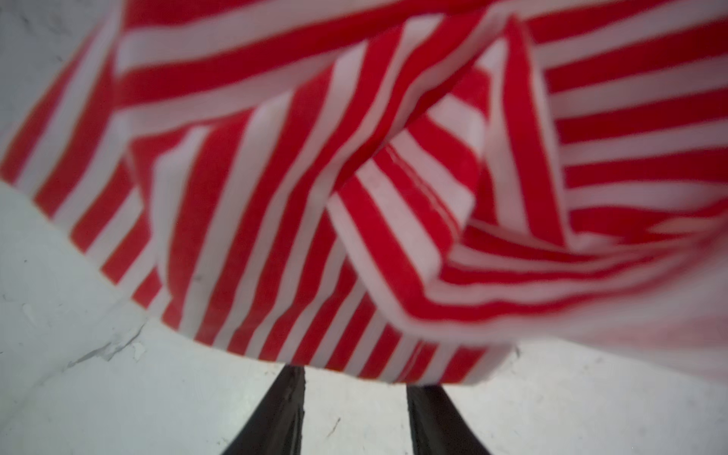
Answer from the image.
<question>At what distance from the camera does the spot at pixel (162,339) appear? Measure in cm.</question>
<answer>~11.3 cm.</answer>
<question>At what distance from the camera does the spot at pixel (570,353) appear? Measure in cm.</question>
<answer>~9.2 cm.</answer>
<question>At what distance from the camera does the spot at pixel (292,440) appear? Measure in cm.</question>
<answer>~6.8 cm.</answer>
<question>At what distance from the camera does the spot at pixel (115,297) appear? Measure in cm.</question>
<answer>~11.0 cm.</answer>
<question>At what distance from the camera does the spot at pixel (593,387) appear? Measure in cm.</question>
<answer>~9.4 cm.</answer>
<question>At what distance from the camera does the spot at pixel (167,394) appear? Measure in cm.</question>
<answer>~12.0 cm.</answer>
